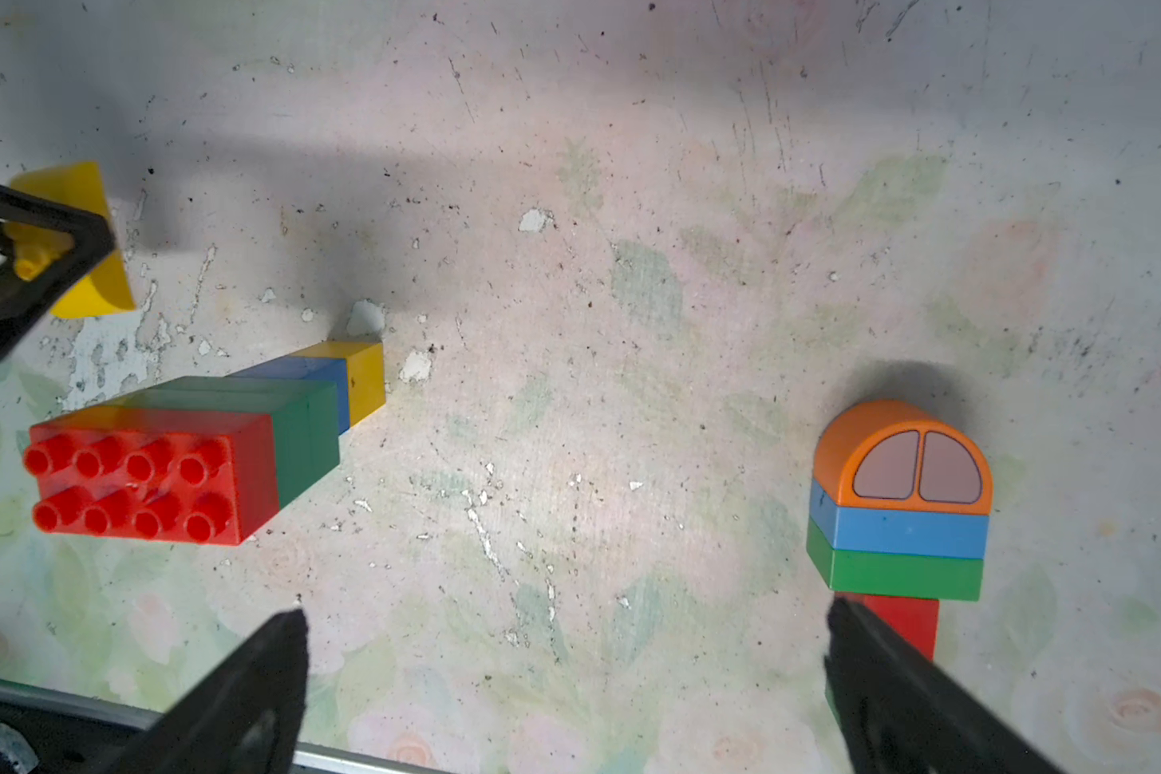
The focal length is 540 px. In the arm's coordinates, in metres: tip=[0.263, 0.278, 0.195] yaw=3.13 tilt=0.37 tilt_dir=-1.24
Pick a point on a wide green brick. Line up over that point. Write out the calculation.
Wide green brick: pixel (869, 573)
Where the gripper would land: (602, 383)
Gap right in the picture ≈ 0.121 m
Gap up in the picture ≈ -0.069 m
Picture right, in the arm's axes = (cos(yaw), sin(yaw)) = (cos(3.13), sin(3.13)) = (-1.000, 0.012)
Picture up, in the arm's axes = (-sin(yaw), cos(yaw)) = (-0.012, -1.000)
Move = gap right × picture right + gap up × picture up = 0.121 × (-1.000, 0.012) + (-0.069) × (-0.012, -1.000) = (-0.120, 0.070) m
New position = tip + move = (0.263, 0.278) + (-0.120, 0.070) = (0.143, 0.348) m
Distance to move = √((-0.120)² + 0.070²) = 0.139 m
Lined up to begin with (within 0.02 m)? 0.139 ≥ 0.02, so no
